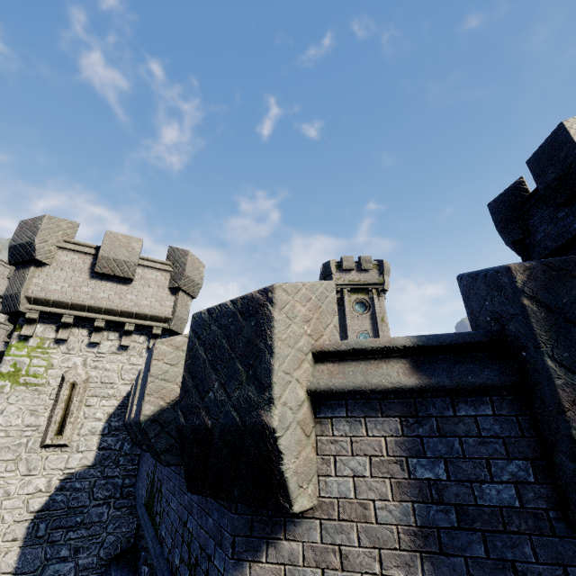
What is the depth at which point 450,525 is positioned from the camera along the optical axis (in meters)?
2.12

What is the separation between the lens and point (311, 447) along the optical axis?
251cm

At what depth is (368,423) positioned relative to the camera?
253cm

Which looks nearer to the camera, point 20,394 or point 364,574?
point 364,574

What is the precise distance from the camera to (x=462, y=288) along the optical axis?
11.3 feet

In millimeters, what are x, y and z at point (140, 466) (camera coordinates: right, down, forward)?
(-4674, 5675, 9148)

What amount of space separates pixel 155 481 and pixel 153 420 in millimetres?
2949

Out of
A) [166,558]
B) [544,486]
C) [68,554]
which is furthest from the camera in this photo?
[68,554]

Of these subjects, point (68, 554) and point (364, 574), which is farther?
point (68, 554)

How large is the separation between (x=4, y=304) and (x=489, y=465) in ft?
45.0

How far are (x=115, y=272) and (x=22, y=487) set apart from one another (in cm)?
718

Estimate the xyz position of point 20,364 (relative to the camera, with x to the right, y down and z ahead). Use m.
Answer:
(-8.88, 2.55, 9.55)

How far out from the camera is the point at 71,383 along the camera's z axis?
992 cm

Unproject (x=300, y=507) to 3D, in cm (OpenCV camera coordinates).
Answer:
(9, 169, 222)

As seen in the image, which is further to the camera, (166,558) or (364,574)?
(166,558)

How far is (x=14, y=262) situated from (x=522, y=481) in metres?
14.4

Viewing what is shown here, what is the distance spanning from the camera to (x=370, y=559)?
2158mm

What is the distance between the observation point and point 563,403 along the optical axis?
190 cm

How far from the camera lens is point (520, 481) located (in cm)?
212

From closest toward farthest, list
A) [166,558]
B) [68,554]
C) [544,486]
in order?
[544,486] < [166,558] < [68,554]

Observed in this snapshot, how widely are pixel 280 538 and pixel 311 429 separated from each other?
856 mm

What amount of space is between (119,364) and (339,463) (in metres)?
10.9

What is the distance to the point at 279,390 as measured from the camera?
2377 millimetres
